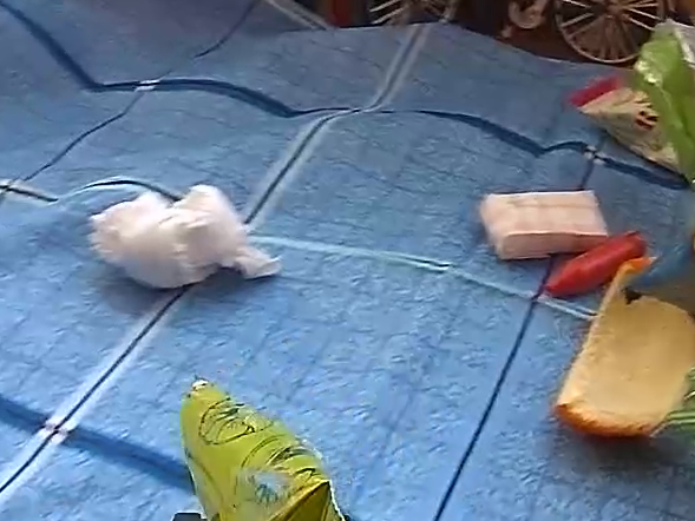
If you nudge a selection box from the small white block @ [543, 221] to the white paper ball on this image using arrow keys, do you press right or left?
A) left
B) right
=> A) left
Once the picture is given a quarter turn to the right, is the small white block @ [543, 221] positioned lower or higher than the white paper ball?
A) higher
B) lower
=> B) lower
